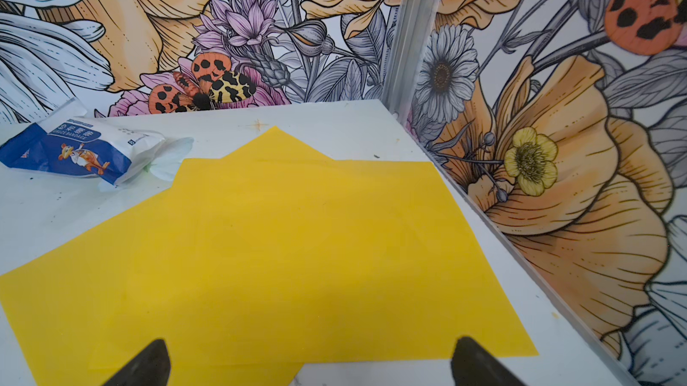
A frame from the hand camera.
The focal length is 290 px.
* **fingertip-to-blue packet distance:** 32.1cm.
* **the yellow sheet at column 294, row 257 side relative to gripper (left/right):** Left.
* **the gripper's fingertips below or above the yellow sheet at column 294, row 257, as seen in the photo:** Below.
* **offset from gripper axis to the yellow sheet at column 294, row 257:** 1.6cm left, 7.1cm down.
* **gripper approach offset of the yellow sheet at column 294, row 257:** 13.0cm.
